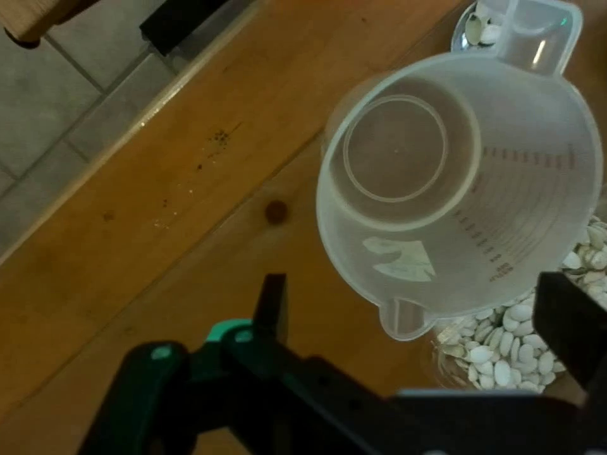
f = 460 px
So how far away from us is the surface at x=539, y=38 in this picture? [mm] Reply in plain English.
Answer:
The z-distance from the camera to the surface at x=539, y=38 is 194 millimeters.
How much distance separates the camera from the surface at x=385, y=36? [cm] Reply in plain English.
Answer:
Looking through the camera, the surface at x=385, y=36 is about 30 centimeters away.
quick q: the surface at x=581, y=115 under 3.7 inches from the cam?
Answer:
nope
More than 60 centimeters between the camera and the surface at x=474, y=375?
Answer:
nope
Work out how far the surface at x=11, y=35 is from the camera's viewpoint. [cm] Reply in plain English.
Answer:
The camera is separated from the surface at x=11, y=35 by 41 centimeters.
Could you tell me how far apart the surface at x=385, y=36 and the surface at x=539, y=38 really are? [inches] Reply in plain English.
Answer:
The vector from the surface at x=385, y=36 to the surface at x=539, y=38 has a length of 5 inches.
